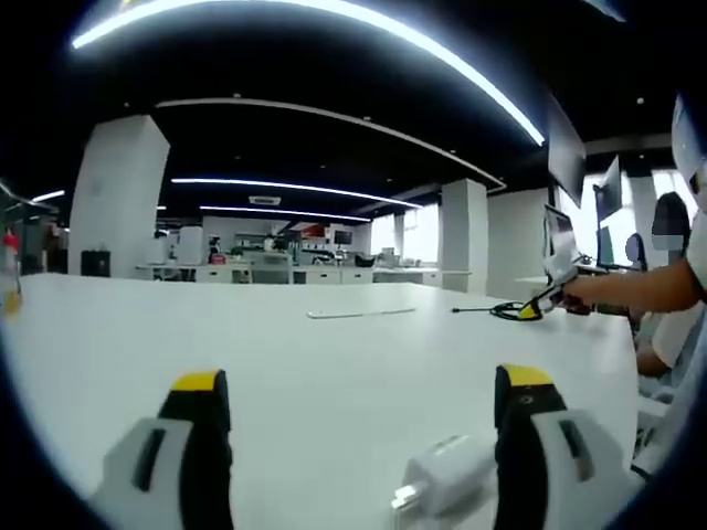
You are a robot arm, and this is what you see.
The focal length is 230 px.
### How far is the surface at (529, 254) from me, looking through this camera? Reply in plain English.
13 ft.

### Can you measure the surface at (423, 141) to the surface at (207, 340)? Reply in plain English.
It comes to 12 ft.

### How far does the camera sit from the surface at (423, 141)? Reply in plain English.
Depth: 10 ft.

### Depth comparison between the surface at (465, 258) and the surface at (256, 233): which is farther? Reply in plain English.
It would be the surface at (256, 233).

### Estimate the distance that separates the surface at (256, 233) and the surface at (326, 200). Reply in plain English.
Looks like 7 ft.

